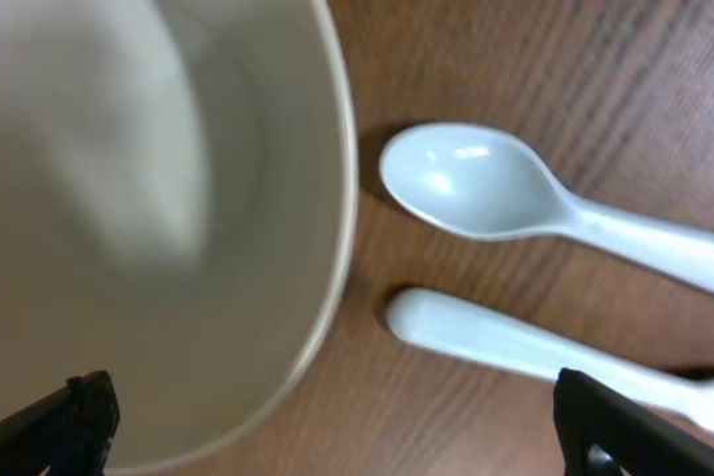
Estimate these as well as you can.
[request] how far is the white spoon seen at (466, 174) off the gripper centerline, left or right?
[reply] 4.3 cm to the right
[request] How far is the white spoon seen at (466, 174) from where the picture was taken?
[reply] about 13.2 cm
